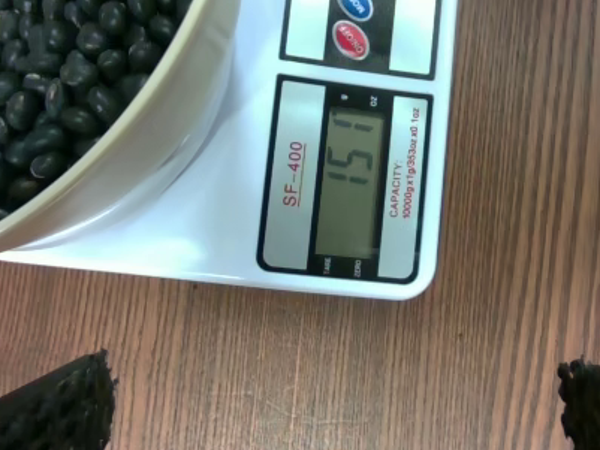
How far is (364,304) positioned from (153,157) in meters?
0.101

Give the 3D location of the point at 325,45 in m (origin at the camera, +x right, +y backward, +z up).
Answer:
(0.009, -0.169, 0.063)

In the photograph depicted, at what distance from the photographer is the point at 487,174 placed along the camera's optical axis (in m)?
0.179

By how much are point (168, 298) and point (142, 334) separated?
0.054 feet

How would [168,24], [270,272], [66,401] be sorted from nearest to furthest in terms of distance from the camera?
[66,401] → [168,24] → [270,272]

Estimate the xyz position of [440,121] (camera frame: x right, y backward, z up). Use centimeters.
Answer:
(5.1, -16.9, 3.7)

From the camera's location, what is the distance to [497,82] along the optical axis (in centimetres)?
18.0

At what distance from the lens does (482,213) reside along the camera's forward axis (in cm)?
17.9

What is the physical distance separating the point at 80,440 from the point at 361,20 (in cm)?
14.9

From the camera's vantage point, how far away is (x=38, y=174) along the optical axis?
13.5 centimetres

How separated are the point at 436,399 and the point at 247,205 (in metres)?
0.100

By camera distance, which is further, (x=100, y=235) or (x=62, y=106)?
(x=100, y=235)

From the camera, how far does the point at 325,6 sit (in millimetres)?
169

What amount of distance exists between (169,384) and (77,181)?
0.397ft

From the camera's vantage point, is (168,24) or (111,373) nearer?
(168,24)

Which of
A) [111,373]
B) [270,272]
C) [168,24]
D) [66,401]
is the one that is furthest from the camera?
[111,373]

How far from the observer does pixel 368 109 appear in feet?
0.554

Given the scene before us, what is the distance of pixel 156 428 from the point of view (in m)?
0.190

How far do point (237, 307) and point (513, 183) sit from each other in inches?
4.55

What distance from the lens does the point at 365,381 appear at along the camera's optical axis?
181 millimetres

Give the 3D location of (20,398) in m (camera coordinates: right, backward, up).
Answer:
(-0.042, -0.078, -0.026)

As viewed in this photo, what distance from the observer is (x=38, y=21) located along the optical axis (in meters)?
0.147

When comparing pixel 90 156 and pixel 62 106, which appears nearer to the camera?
pixel 90 156
